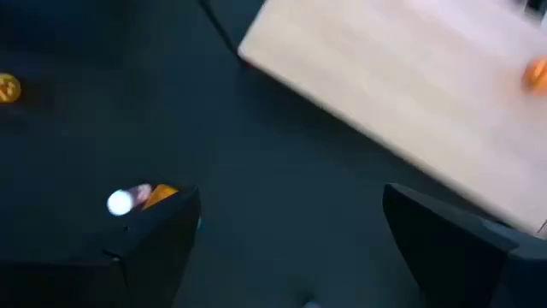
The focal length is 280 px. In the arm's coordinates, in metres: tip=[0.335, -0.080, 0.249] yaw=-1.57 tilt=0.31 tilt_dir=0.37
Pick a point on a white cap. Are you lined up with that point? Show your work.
White cap: at (120, 199)
Going straight down, the gripper lands at: (303, 152)
Error right in the picture ≈ -0.238 m
Error up in the picture ≈ -0.063 m
Picture right, in the arm's axes = (cos(yaw), sin(yaw)) = (cos(-1.57), sin(-1.57)) = (0.001, -1.000)
Picture up, in the arm's axes = (-sin(yaw), cos(yaw)) = (1.000, 0.001)
Move = error right × picture right + error up × picture up = -0.238 × (0.001, -1.000) + (-0.063) × (1.000, 0.001) = (-0.063, 0.238) m
New position = tip + move = (0.335, -0.080) + (-0.063, 0.238) = (0.272, 0.158) m
Distance to move = √((-0.063)² + 0.238²) = 0.246 m
Lined up (within 0.02 m)? 0.246 ≥ 0.02, so no
